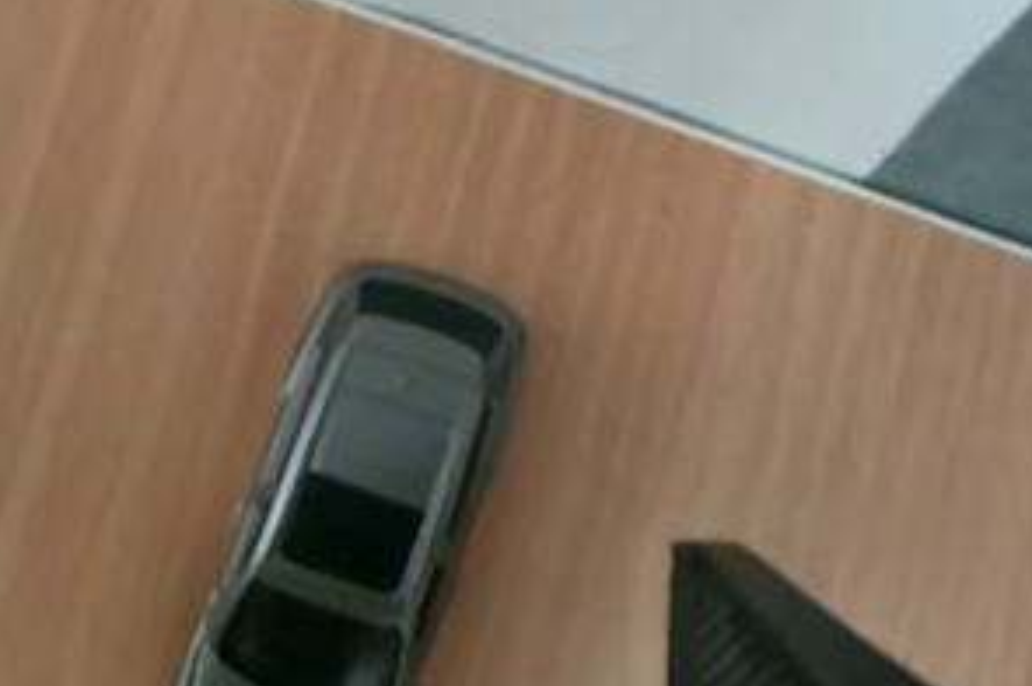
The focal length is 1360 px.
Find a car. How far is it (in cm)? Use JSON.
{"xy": [309, 649], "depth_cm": 14.7}
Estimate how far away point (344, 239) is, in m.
0.174
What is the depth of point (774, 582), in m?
0.104
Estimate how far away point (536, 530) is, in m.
0.172
